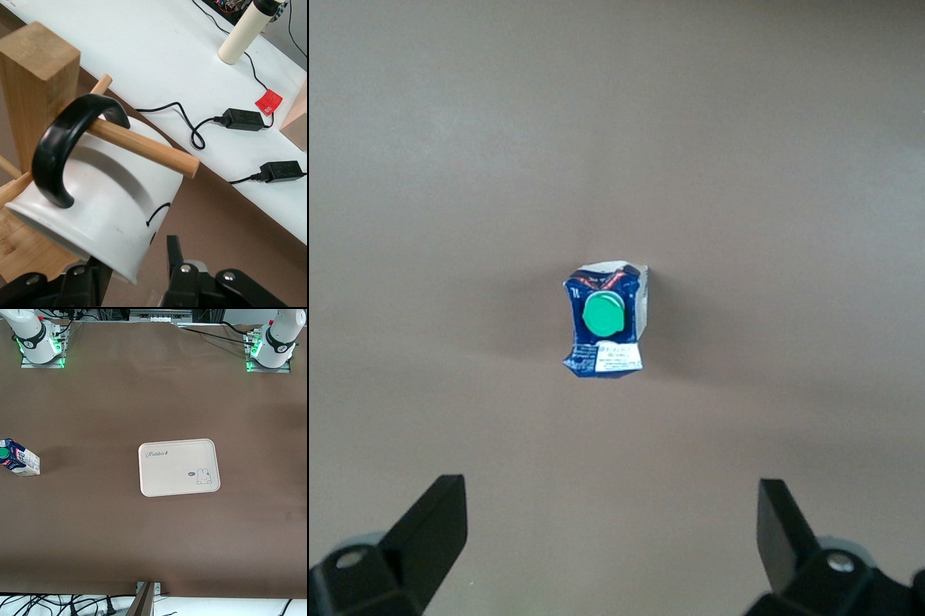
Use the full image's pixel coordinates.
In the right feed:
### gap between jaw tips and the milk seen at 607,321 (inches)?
8.5

